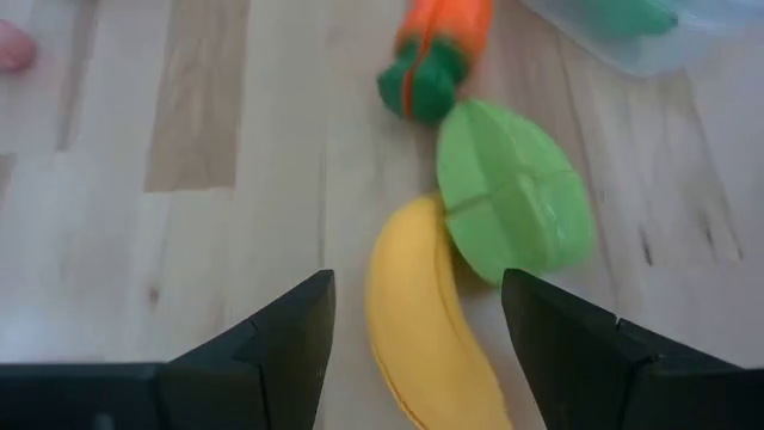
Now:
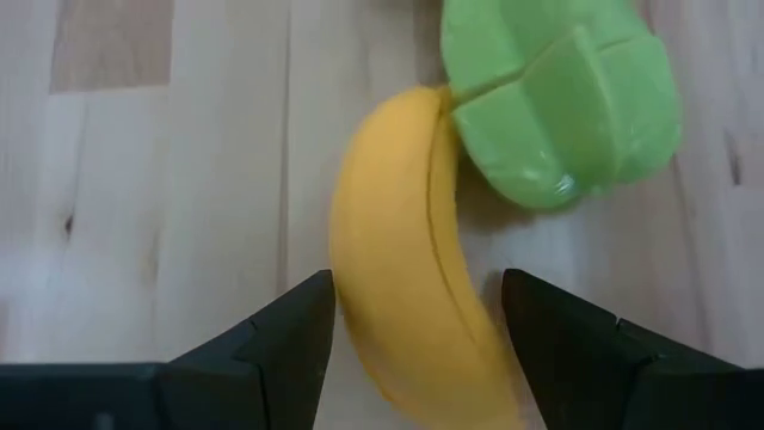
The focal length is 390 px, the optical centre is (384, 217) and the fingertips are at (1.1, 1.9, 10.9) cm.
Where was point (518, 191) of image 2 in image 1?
[489, 273]
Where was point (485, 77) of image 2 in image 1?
[467, 197]
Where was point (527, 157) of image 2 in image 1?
[493, 249]
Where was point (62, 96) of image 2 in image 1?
[153, 193]
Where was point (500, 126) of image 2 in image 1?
[477, 229]
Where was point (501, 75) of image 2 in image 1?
[478, 195]
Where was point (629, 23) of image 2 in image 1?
[559, 165]
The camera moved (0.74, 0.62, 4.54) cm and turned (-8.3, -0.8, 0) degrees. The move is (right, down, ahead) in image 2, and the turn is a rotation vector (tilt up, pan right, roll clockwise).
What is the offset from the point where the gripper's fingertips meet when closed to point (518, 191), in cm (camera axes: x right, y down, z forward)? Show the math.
Same point in image 1: (489, 273)
Lens distortion: small
Corrected for the turn = (489, 273) rotated by (8.3, 0.8, 0) degrees = (494, 216)
Disparity in y = 216 - 191 = 25 px
Pixels from centre = 216 - 217 = -1 px
Depth = (focal length * move down - pixels from centre * move ahead) / disparity = (390 * 0.62 - (-1) * 4.54) / 25 = (241.8 - (-4.54)) / 25 = 246.34 / 25 = 9.9 cm
Right of the camera = (x - centre x) * depth / focal length = (518 - 384) * 9.9 / 390 = 3.4 cm
Down from the camera = (y - centre y) * depth / focal length = (191 - 217) * 9.9 / 390 = -0.7 cm
Offset = (right, down, depth) - fingertips = (3.4, -0.7, 9.9) - (1.1, 1.9, 10.9) = (2.3, -2.6, -1.0) cm
Between the fingers? no
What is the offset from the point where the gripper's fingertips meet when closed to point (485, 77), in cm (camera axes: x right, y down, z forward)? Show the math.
Same point in image 1: (467, 197)
Lens distortion: small
Corrected for the turn = (467, 197) rotated by (8.3, 0.8, 0) degrees = (474, 139)
Disparity in y = 139 - 77 = 62 px
Pixels from centre = 139 - 217 = -78 px
Depth = (focal length * move down - pixels from centre * move ahead) / disparity = (390 * 0.62 - (-78) * 4.54) / 62 = (241.8 - (-354.12)) / 62 = 595.92 / 62 = 9.6 cm
Right of the camera = (x - centre x) * depth / focal length = (485 - 384) * 9.6 / 390 = 2.5 cm
Down from the camera = (y - centre y) * depth / focal length = (77 - 217) * 9.6 / 390 = -3.4 cm
Offset = (right, down, depth) - fingertips = (2.5, -3.4, 9.6) - (1.1, 1.9, 10.9) = (1.4, -5.3, -1.3) cm
Between the fingers? no
